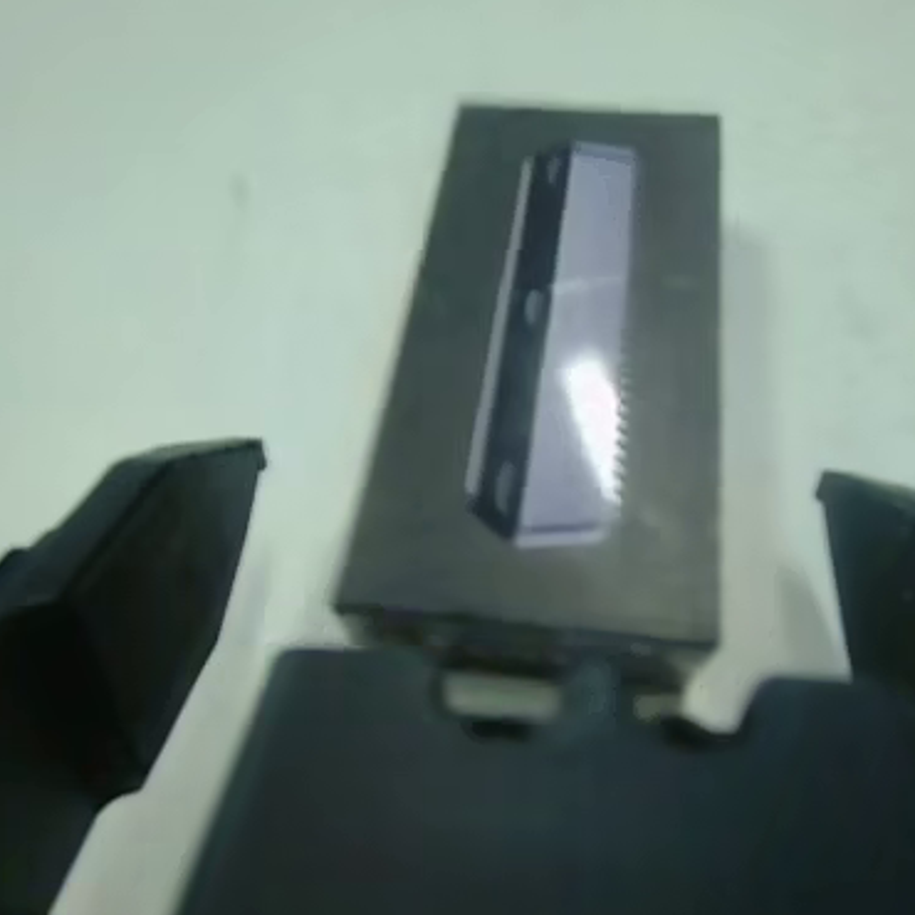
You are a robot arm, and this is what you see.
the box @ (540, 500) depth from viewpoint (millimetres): 104
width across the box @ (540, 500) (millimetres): 50
